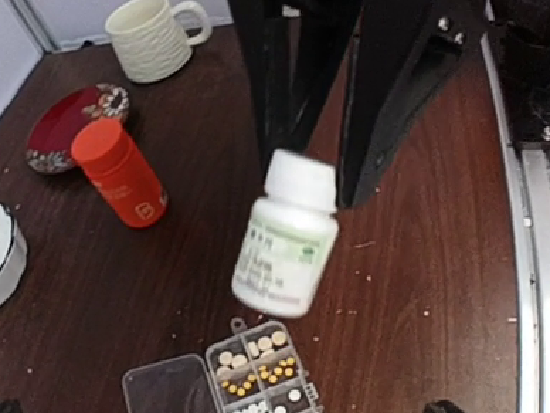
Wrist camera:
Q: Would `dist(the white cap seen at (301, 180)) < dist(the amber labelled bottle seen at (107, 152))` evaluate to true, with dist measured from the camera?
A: yes
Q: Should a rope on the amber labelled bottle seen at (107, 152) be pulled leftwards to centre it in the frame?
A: no
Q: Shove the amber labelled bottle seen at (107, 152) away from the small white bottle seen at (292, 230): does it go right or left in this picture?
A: left
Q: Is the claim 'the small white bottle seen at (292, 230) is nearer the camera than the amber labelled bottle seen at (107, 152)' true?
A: yes
